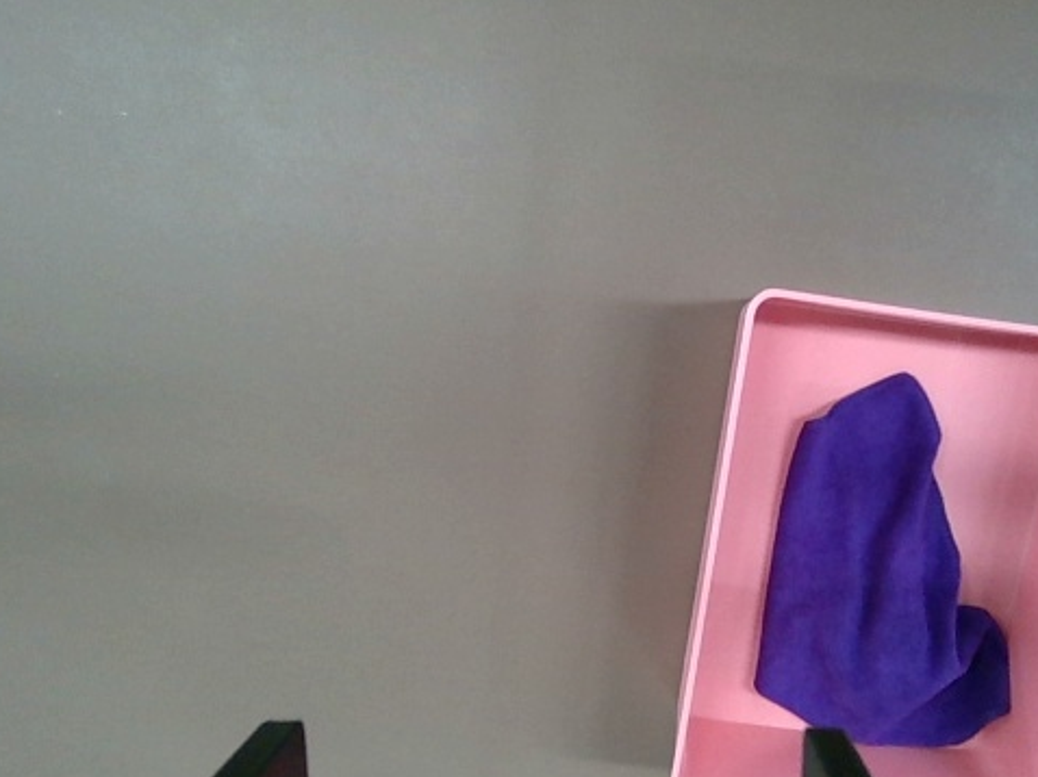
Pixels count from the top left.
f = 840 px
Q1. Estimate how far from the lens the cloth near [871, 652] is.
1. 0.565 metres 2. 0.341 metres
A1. 1.

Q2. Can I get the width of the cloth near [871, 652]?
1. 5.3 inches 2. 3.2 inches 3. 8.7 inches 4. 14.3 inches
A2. 1.

